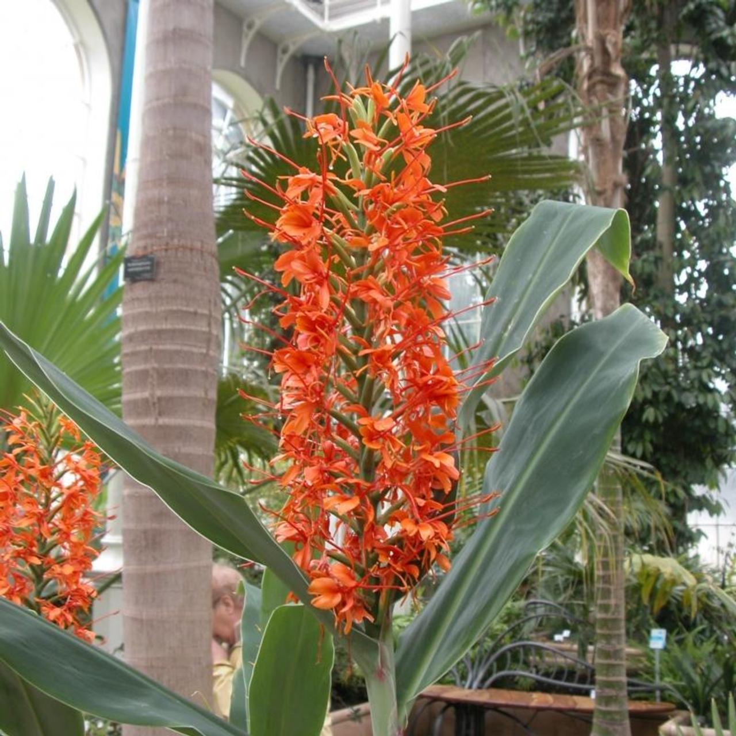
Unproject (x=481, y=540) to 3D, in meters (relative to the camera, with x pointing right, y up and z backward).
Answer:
(0.10, -0.15, -0.85)

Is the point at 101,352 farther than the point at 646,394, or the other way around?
the point at 646,394

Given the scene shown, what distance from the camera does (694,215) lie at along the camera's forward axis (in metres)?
9.09

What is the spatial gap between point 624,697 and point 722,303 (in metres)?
6.15

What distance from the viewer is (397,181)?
2.83 feet

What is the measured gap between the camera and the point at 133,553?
1.75 meters

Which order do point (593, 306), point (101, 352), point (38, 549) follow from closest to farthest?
point (38, 549)
point (101, 352)
point (593, 306)

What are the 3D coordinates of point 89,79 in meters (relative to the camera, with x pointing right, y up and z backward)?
(-3.49, 3.62, -12.21)

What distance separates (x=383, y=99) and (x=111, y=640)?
14.3 feet

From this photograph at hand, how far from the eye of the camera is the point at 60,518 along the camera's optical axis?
1.51m

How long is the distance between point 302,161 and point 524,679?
317 cm

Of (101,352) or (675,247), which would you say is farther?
(675,247)

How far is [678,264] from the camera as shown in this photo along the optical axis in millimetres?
8789

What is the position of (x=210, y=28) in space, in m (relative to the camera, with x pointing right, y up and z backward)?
(-0.34, 0.73, -2.08)

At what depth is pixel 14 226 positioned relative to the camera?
2.68 m

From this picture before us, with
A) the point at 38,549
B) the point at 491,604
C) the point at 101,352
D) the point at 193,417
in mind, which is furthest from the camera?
the point at 101,352

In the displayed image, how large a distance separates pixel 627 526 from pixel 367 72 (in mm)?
7311

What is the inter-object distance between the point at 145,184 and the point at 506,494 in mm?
1321

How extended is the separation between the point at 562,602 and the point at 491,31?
31.0 feet

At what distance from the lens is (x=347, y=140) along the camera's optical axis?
0.88 m

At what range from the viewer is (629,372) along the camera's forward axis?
80 centimetres

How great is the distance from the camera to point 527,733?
4812 mm

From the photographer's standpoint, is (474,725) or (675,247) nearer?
(474,725)
